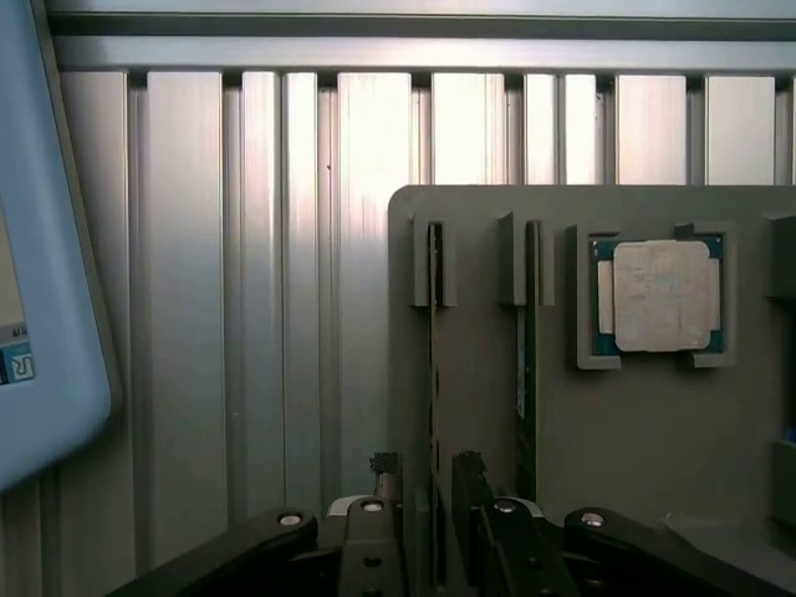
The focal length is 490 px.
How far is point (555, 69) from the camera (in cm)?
21.1
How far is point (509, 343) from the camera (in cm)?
20.2
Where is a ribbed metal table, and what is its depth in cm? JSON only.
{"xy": [286, 311], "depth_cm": 20.7}
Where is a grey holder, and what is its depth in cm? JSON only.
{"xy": [485, 411], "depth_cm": 20.2}
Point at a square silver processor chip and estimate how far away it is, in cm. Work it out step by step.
Position in the image: (656, 295)
Edges: (666, 240), (666, 351)
Apparent size = 351 − 240 = 111 px
Physical size ≈ 4.3 cm
Distance = focal length × physical size ÷ apparent size = 490 × 4.3 ÷ 111 = 19.0 cm
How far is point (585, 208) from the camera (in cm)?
20.3
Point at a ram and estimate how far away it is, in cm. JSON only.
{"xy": [433, 360], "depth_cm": 18.7}
